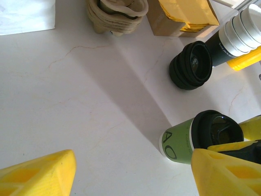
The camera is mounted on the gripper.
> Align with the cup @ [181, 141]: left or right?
right
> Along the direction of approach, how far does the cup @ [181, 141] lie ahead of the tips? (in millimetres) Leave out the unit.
119
